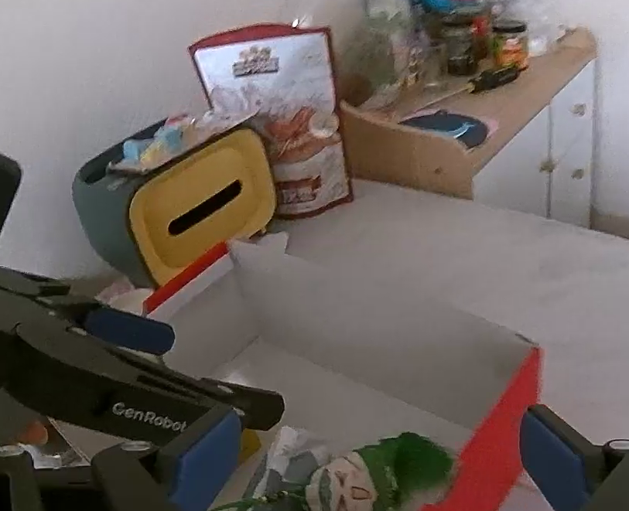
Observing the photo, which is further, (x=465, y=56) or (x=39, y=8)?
(x=465, y=56)

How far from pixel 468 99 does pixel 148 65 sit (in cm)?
47.6

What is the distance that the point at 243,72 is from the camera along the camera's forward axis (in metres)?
0.623

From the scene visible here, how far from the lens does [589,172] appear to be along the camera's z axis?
1118 mm

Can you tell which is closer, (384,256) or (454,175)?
(384,256)

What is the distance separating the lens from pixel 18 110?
1.934 ft

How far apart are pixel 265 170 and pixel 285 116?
0.064 metres

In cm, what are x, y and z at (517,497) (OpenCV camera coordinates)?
(13.3, 16.2, 34.6)

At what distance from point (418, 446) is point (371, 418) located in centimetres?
5.6

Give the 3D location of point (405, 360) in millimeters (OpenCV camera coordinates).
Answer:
(64, 75, 407)

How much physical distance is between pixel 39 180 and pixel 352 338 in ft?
1.425

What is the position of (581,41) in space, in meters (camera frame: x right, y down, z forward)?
(0.509, -0.426, 0.991)

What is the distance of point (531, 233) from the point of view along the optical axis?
0.584 meters

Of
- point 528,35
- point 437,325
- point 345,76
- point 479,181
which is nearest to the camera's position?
point 437,325

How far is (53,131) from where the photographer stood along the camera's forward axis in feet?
2.066

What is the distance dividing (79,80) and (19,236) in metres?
0.197

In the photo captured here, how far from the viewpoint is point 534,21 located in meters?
0.934

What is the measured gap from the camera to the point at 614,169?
1125 millimetres

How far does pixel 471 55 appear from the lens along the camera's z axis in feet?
3.060

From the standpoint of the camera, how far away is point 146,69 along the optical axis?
0.703m

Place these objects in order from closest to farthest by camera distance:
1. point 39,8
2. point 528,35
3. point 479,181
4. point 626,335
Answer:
point 626,335, point 39,8, point 479,181, point 528,35

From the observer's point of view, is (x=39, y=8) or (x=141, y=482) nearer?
(x=141, y=482)

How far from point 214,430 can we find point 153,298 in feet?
1.130
